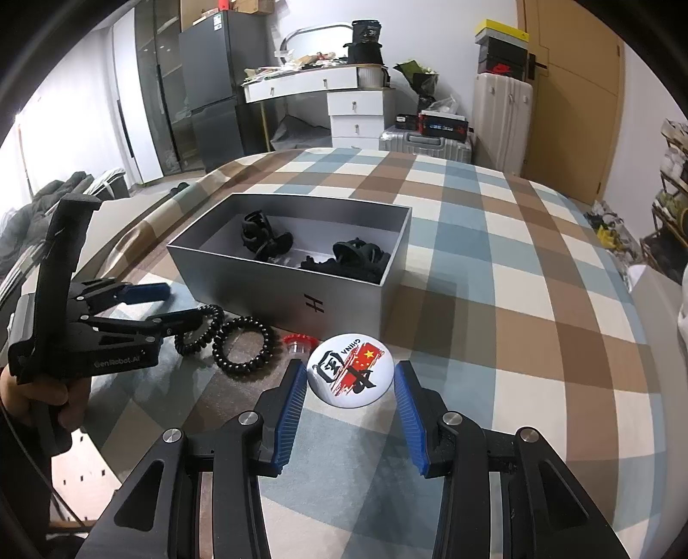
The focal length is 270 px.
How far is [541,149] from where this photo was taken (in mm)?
1300

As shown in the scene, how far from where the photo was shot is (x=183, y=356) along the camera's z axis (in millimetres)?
178

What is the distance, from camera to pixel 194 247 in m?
0.208

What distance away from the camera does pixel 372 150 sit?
1.744 ft

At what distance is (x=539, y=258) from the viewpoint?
0.249 metres

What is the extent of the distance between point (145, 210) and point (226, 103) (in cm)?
171.3

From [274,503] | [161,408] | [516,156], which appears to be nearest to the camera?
[274,503]

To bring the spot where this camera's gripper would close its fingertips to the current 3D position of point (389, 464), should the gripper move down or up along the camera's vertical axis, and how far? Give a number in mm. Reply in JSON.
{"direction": "down", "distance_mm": 56}

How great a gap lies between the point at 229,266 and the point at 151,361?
0.086m

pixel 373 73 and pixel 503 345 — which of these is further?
pixel 373 73

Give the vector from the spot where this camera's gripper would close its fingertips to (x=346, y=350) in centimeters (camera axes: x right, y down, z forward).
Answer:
(-0.4, -1.1, 0.0)

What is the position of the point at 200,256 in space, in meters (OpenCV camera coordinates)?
(-0.110, -0.031, 0.169)

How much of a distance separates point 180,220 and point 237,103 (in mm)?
1676

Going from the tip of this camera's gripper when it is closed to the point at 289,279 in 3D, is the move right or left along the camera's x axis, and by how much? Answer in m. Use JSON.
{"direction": "left", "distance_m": 0.038}

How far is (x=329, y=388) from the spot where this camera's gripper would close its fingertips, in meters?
0.017

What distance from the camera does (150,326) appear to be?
14.8cm

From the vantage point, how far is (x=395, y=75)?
1302 mm

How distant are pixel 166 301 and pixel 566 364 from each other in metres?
0.371

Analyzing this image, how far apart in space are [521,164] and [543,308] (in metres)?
1.412

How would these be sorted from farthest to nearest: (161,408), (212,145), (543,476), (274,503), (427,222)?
1. (212,145)
2. (427,222)
3. (161,408)
4. (274,503)
5. (543,476)

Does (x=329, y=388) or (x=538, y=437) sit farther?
(x=329, y=388)

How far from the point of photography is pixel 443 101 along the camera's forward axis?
1.149 metres

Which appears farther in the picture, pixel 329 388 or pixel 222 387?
pixel 222 387

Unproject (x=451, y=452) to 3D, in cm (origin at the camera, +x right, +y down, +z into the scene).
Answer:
(2.9, 4.5, 6.4)

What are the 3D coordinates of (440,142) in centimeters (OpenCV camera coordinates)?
(41.7, -73.4, 104.3)

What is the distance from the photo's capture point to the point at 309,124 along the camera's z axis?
1.764 m

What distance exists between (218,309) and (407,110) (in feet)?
6.275
